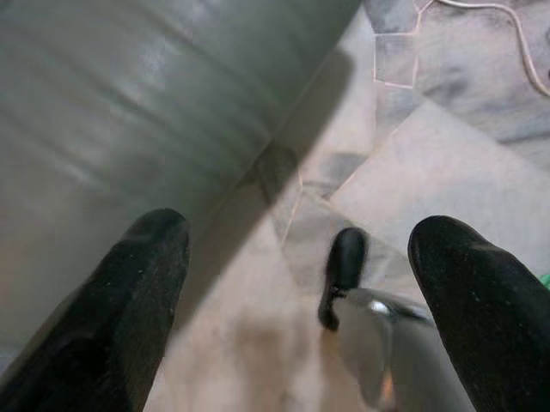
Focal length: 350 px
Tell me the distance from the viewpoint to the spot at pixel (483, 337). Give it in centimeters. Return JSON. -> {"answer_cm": 6.8}
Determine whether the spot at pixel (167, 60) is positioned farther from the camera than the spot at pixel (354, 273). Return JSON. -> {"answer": false}
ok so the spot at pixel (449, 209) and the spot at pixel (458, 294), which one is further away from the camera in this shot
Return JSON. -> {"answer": "spot at pixel (449, 209)"}
